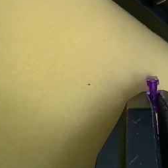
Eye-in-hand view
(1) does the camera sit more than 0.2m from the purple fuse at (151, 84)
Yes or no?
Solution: no
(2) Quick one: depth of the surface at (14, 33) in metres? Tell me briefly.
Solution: 0.074m.
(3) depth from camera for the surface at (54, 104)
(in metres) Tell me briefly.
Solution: Looks like 0.075m.
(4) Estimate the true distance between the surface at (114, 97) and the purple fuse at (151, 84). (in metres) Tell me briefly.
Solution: About 0.020m.
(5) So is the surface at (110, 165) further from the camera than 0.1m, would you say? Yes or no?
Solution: no
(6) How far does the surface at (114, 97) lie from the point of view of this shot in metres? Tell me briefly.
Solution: About 0.091m from the camera.
